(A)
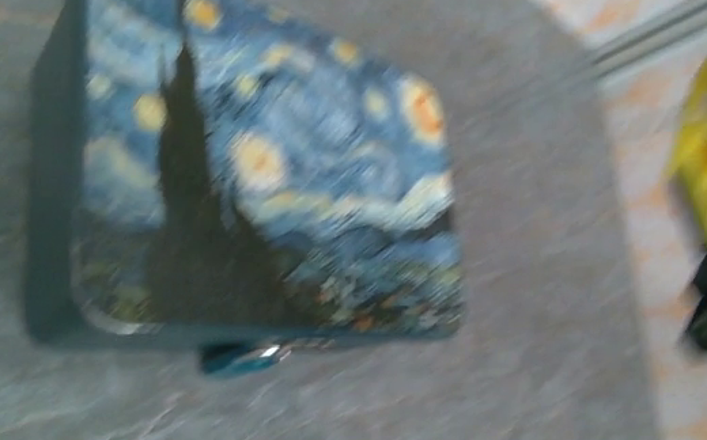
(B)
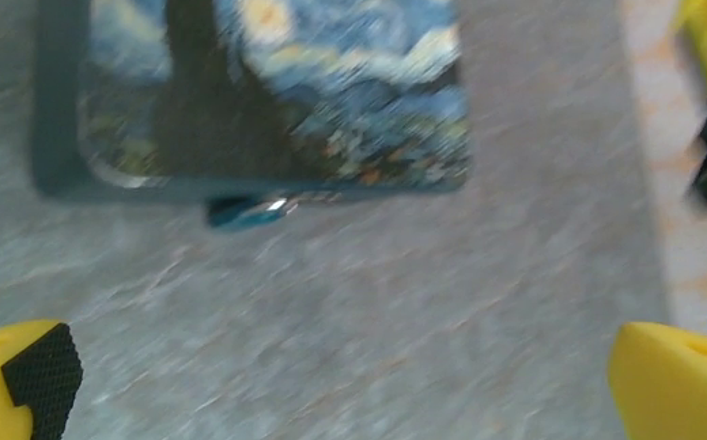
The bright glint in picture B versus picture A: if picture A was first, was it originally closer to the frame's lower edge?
yes

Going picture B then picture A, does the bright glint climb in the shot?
no

